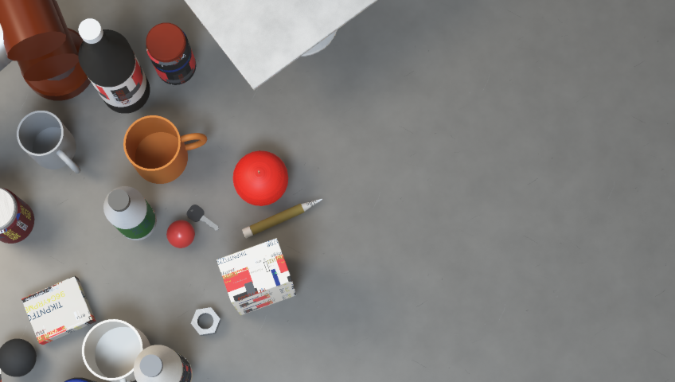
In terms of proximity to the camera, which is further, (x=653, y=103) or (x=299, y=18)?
(x=653, y=103)

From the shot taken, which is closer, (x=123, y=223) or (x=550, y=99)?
(x=123, y=223)

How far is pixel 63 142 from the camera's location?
1955mm

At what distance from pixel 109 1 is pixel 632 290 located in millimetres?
934

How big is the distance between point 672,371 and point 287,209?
62.8 centimetres

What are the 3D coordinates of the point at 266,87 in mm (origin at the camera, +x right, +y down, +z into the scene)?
(-112, -163, 2057)

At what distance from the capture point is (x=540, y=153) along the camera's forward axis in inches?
80.11

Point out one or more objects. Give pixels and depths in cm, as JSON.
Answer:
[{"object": "bottle", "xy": [161, 365], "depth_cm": 176.6}, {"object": "box", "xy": [58, 310], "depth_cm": 196.0}]

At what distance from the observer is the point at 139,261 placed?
2.00 meters

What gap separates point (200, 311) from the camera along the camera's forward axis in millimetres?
1968

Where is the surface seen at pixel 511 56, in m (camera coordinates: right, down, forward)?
(0.274, -0.213, 2.066)

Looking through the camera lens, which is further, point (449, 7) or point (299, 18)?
point (449, 7)

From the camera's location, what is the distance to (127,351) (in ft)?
6.47

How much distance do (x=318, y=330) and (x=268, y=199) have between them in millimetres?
213

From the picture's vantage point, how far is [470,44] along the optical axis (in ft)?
6.79

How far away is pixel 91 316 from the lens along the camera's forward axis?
1.96 m

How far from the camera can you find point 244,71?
6.241 ft

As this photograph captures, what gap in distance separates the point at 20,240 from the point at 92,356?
0.21 meters
